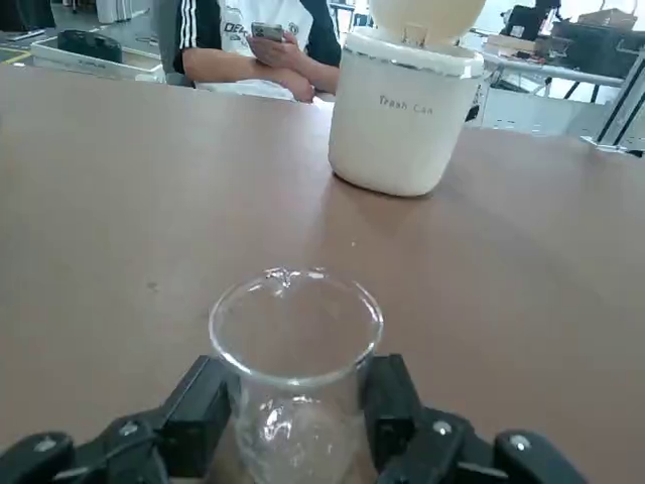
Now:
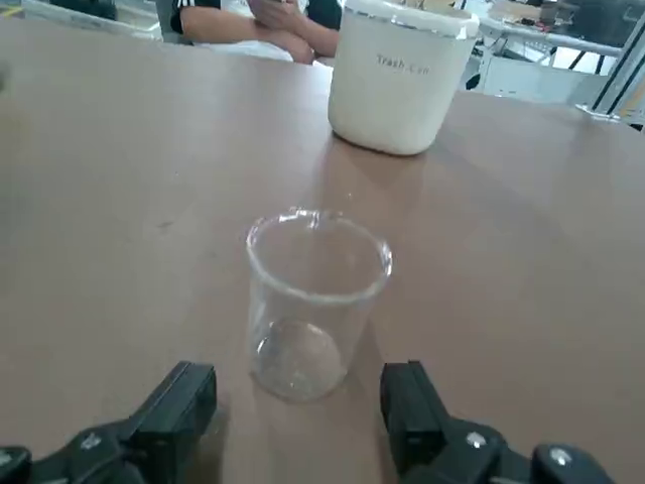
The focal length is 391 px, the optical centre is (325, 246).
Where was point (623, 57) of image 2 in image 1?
[626, 89]
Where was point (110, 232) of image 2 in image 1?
[91, 295]
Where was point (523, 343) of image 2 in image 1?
[554, 416]
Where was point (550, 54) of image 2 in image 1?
[546, 85]
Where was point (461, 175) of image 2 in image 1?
[469, 216]
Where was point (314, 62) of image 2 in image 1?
[315, 98]
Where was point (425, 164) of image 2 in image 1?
[430, 203]
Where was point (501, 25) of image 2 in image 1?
[498, 59]
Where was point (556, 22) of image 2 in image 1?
[551, 55]
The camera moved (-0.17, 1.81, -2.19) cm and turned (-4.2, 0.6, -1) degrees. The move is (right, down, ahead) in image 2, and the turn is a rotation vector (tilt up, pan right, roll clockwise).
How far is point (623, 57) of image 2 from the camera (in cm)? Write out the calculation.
Same point in image 1: (626, 89)
Lens distortion: small
Corrected for the turn = (626, 89) rotated by (4.2, -0.6, 1) degrees = (632, 62)
Shift in x = 632 - 623 = 9 px, too small to triangulate
Depth by eye ~ 70.2 cm
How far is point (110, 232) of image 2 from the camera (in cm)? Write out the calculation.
Same point in image 1: (91, 295)
Lens distortion: small
Corrected for the turn = (91, 295) rotated by (4.2, -0.6, 1) degrees = (86, 262)
Shift in y = 262 - 232 = 30 px
Pixels from centre = 262 - 246 = 16 px
Depth = (focal length * move down - pixels from centre * move ahead) / shift = (391 * 1.81 - 16 * (-2.19)) / 30 = (707.71 - (-35.04)) / 30 = 742.75 / 30 = 24.8 cm
